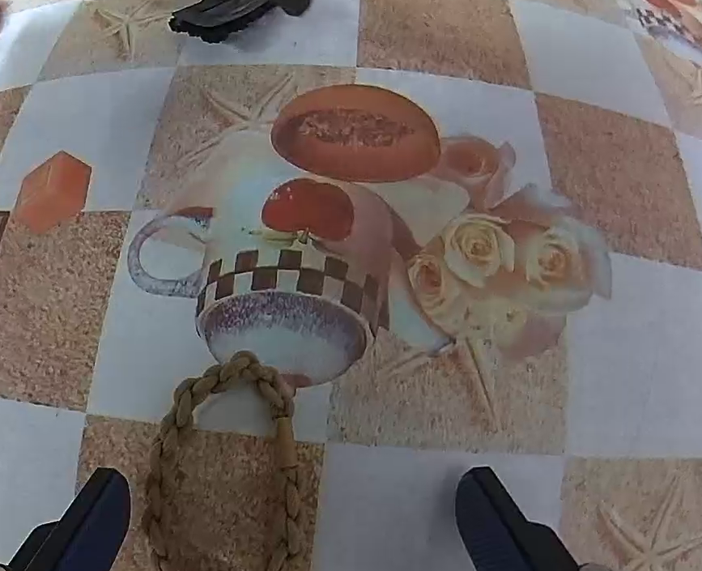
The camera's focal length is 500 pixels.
### How much distance lies between the spot at pixel x=422, y=15 and the spot at pixel x=136, y=324, point to point, in inches?
6.3 inches

### The spot at pixel x=422, y=15 — depth, in inches?
7.2 inches

### What's the range from the camera to the spot at pixel x=532, y=527, in inches?
3.3 inches

